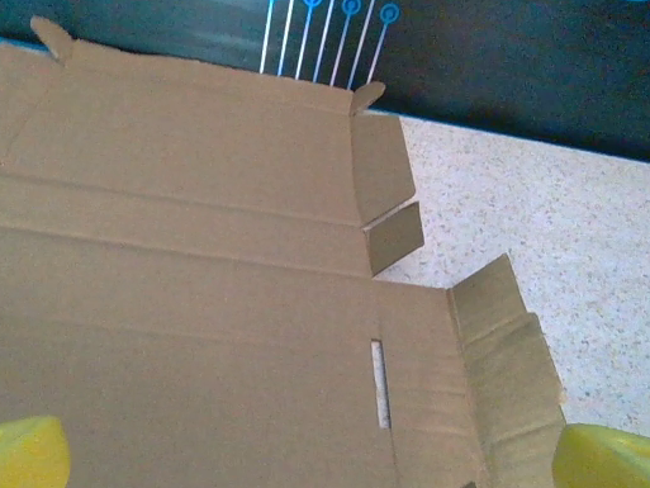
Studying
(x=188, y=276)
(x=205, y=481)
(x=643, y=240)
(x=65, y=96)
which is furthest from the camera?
(x=643, y=240)

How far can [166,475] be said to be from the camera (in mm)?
230

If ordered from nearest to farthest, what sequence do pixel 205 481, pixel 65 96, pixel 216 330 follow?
pixel 205 481, pixel 216 330, pixel 65 96

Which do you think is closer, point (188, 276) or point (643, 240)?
point (188, 276)

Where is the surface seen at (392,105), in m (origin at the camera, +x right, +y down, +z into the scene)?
(0.072, -0.149, 0.546)

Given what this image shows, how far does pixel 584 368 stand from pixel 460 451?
0.124 m

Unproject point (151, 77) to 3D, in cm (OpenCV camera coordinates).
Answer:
(-16.5, -15.8, 46.8)

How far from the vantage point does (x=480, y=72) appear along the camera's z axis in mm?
522

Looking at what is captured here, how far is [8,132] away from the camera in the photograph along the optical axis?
37.1cm

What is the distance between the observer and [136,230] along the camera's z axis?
33.3 cm

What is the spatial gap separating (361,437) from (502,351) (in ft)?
0.343

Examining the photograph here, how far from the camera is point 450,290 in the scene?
1.172 feet

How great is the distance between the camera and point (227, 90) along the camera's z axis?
1.576ft

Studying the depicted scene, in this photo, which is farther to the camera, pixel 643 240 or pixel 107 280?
pixel 643 240

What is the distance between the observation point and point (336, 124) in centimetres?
48.1

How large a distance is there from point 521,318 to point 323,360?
0.120m

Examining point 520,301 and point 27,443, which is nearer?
point 27,443

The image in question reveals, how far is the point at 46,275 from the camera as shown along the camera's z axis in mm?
291

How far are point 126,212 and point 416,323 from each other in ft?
0.706

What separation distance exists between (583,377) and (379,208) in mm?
188

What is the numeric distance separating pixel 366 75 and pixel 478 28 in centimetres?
11.4

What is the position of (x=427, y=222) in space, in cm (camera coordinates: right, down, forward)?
(8.4, -1.7, 41.0)

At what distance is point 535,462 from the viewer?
26.9cm
